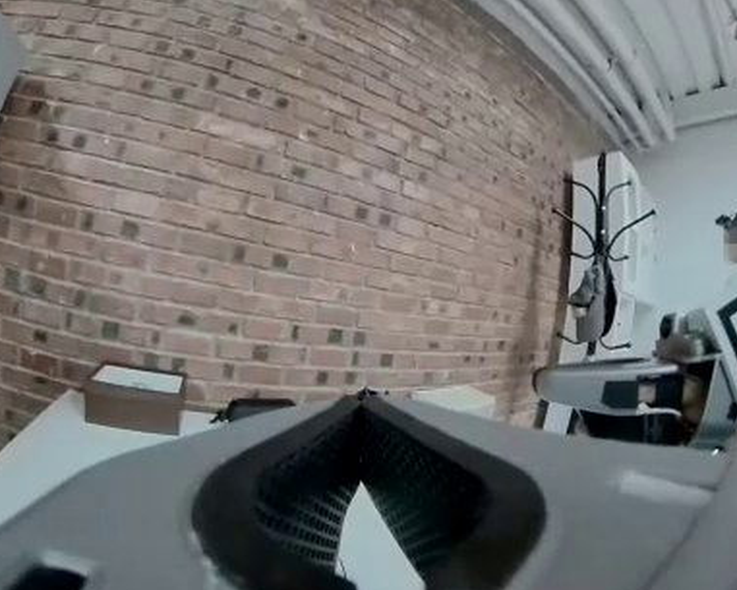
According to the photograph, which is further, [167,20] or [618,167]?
[618,167]

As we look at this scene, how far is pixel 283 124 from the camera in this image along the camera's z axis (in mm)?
658

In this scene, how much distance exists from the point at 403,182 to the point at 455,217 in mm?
240

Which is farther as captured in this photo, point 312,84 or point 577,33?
point 577,33

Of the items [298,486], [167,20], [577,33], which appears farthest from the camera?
[577,33]

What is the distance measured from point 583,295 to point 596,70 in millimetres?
1527

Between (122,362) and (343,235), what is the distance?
0.64 m

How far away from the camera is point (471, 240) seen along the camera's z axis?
101.0cm

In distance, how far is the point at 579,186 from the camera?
125.1 centimetres

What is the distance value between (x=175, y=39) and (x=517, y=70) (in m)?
1.48

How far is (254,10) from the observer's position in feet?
1.83

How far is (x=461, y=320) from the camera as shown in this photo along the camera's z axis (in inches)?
40.18

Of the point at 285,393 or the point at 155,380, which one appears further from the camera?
the point at 285,393

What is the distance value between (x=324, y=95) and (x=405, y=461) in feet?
2.87

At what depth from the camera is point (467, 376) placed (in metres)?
1.07

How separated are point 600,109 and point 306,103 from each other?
2.23 metres

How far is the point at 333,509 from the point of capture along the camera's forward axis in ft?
0.28

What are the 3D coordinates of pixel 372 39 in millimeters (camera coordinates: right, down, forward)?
(19, -831, 741)

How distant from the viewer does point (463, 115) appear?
3.110ft

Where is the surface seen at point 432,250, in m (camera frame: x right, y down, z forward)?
(0.208, -0.142, 0.927)

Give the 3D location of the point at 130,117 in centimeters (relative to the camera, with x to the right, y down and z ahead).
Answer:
(-55.9, -39.9, 48.2)

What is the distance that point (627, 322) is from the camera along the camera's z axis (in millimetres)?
1186

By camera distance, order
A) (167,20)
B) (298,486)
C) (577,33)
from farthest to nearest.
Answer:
(577,33), (167,20), (298,486)
